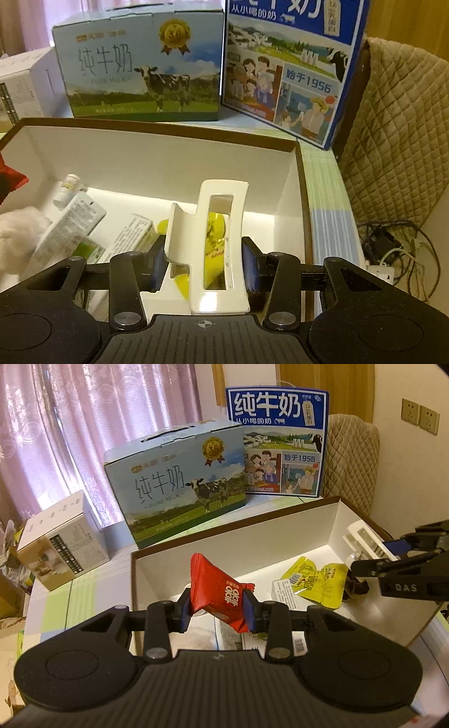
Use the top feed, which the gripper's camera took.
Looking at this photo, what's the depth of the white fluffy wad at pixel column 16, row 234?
22.2 cm

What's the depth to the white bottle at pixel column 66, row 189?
30.5 cm

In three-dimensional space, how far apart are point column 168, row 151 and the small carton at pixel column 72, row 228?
14.9 cm

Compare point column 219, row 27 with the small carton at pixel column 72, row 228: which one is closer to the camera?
the small carton at pixel column 72, row 228

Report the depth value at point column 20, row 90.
36.8 cm

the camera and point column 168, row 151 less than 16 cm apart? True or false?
false

